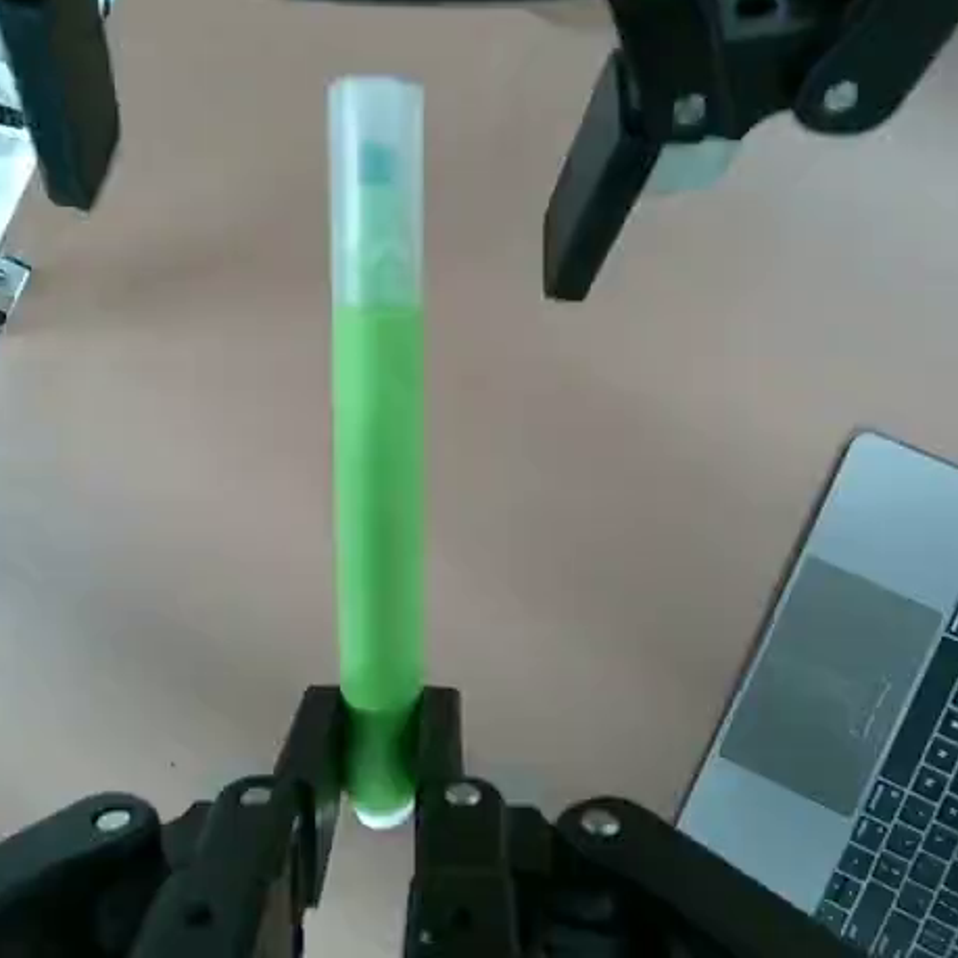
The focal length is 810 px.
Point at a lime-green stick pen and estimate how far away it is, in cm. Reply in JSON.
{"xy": [374, 111], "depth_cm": 12.0}
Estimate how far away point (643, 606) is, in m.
0.513
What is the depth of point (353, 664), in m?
0.141
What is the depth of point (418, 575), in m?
0.139
